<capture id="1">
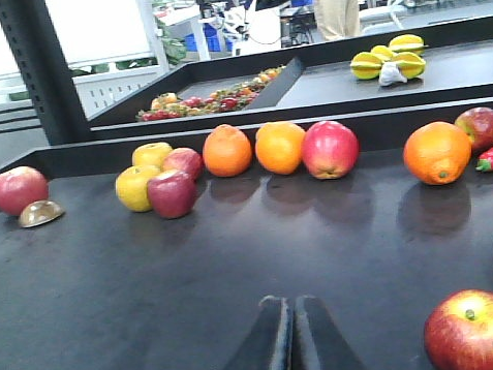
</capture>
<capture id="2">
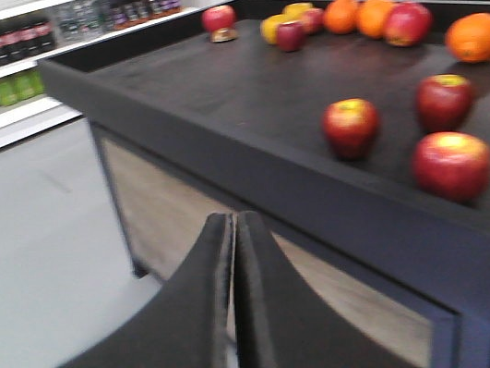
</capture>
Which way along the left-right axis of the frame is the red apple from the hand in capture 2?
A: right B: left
A
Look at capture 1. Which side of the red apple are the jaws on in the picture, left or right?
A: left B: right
A
